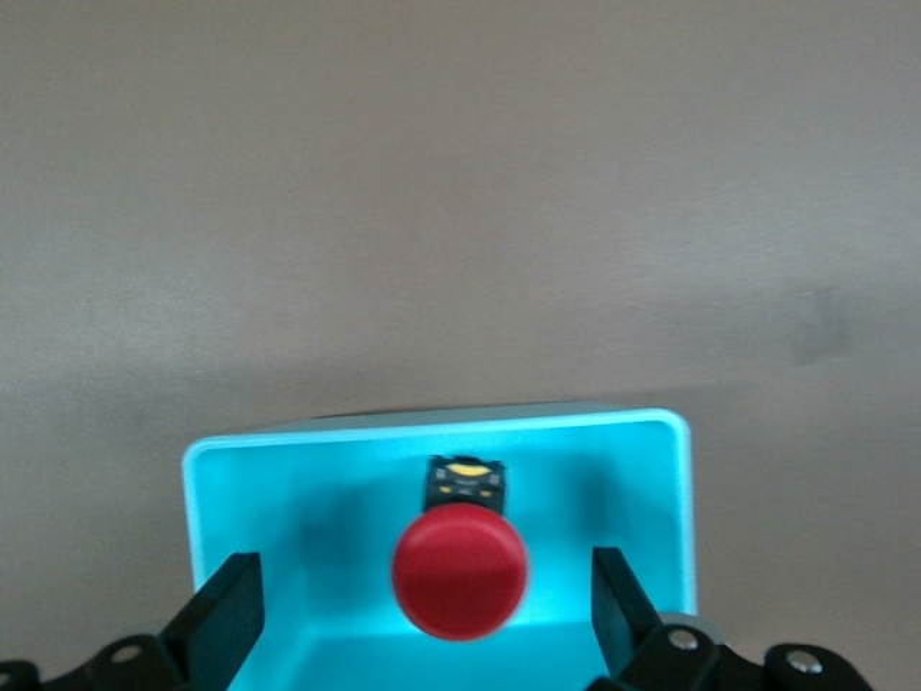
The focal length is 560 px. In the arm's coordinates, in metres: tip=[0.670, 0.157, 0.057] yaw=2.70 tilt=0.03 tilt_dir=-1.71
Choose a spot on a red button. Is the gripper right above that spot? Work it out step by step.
Red button: pixel (458, 560)
Going straight down, the gripper lands at: (430, 562)
Error right in the picture ≈ 0.008 m
Error up in the picture ≈ 0.008 m
Picture right, in the arm's axes = (cos(yaw), sin(yaw)) = (cos(2.70), sin(2.70)) = (-0.904, 0.427)
Picture up, in the arm's axes = (-sin(yaw), cos(yaw)) = (-0.427, -0.904)
Move = error right · picture right + error up · picture up = 0.008 · (-0.904, 0.427) + 0.008 · (-0.427, -0.904) = (-0.011, -0.004) m
Goal = tip + move = (0.670, 0.157) + (-0.011, -0.004) = (0.659, 0.153) m
Distance to move = √((-0.011)² + (-0.004)²) = 0.012 m
Lined up (within 0.02 m)? 0.012 < 0.02, so yes
